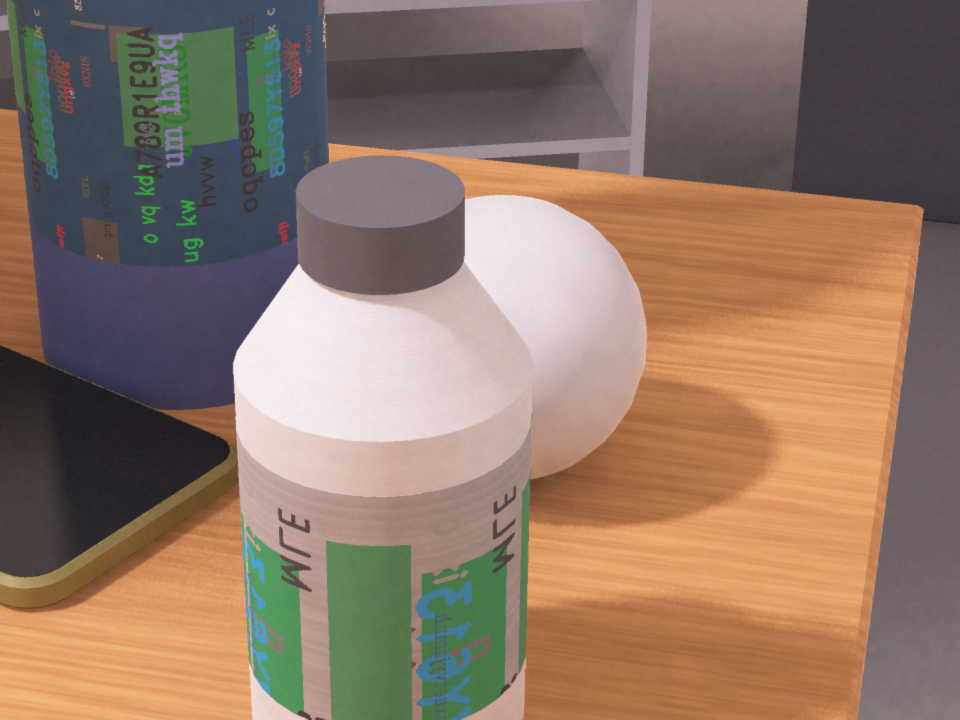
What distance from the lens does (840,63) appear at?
6.609 ft

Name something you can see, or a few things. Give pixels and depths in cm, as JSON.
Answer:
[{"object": "bottle", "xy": [384, 463], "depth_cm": 38.7}]

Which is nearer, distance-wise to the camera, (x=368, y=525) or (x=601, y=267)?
(x=368, y=525)

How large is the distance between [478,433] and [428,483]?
0.49 inches

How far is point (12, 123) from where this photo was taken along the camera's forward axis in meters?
0.699

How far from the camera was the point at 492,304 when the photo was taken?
40.4 cm

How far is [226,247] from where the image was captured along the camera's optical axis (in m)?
0.529

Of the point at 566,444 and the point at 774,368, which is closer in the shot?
the point at 566,444

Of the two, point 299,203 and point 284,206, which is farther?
point 284,206

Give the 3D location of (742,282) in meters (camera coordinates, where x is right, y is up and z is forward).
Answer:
(0.072, 0.021, 0.609)

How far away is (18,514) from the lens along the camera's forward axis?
49.2cm

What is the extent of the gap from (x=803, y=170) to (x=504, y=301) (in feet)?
5.349

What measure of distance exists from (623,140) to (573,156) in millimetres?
319

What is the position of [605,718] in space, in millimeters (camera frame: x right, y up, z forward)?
(25, -72, 445)

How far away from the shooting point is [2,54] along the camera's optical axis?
2.414 m

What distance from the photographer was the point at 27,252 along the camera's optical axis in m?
0.621

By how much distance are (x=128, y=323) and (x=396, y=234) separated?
0.173 metres

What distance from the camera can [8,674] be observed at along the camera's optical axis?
1.494ft
